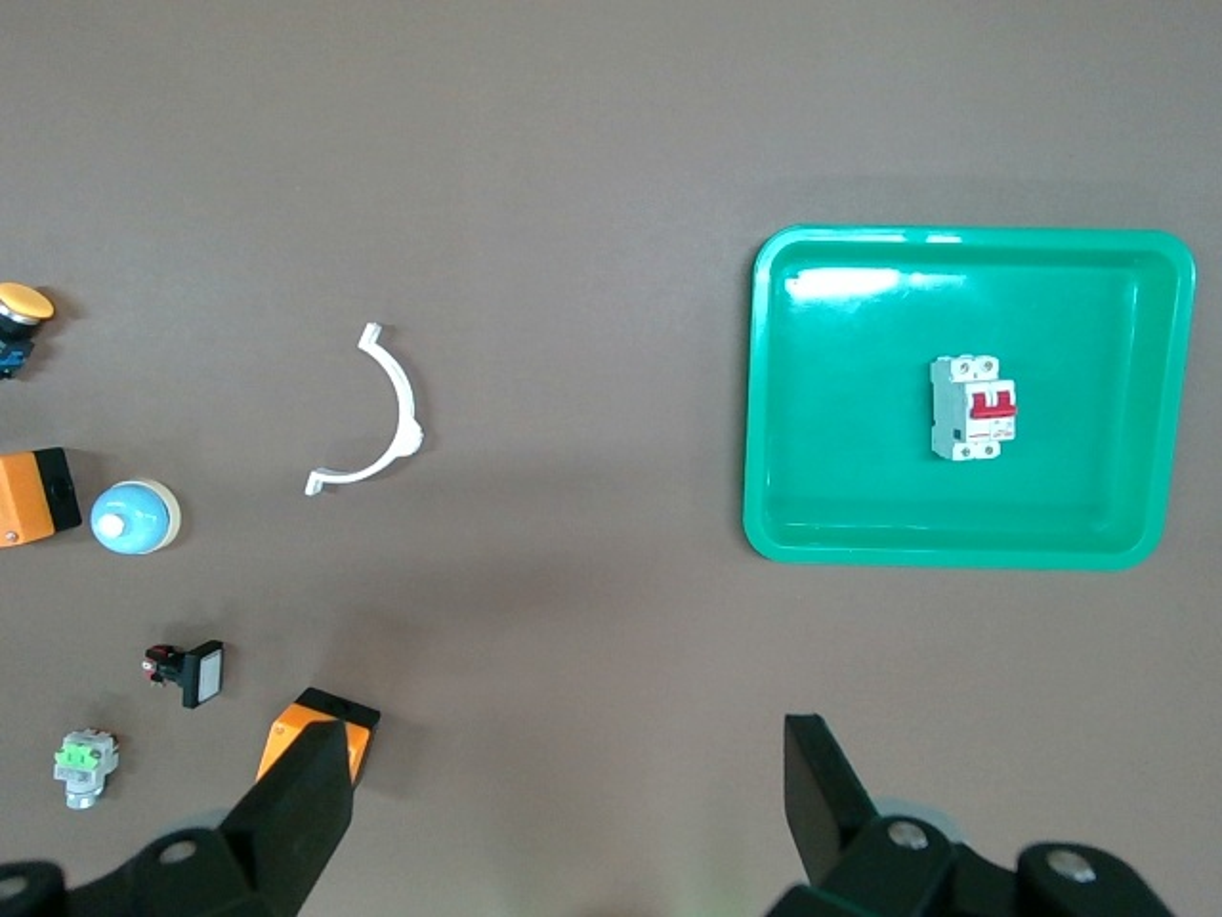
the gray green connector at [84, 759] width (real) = 43 millimeters.
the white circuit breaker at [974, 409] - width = 59 millimeters.
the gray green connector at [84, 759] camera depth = 647 millimeters.
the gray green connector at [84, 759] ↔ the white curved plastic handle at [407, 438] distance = 414 millimeters.
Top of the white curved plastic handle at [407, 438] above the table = 20 millimeters.
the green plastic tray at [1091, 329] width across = 332 millimeters.
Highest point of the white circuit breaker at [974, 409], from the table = 68 millimeters.
